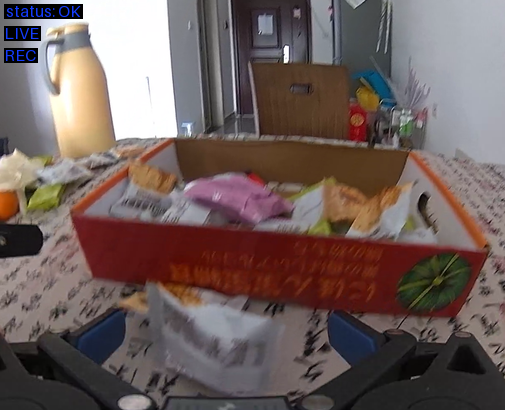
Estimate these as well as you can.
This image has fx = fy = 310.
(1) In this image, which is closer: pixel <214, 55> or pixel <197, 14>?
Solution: pixel <197, 14>
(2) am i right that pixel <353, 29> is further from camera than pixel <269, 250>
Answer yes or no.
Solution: Yes
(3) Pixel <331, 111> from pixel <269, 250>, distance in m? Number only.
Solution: 1.09
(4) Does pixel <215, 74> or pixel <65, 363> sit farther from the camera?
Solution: pixel <215, 74>
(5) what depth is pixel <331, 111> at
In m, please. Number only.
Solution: 1.17
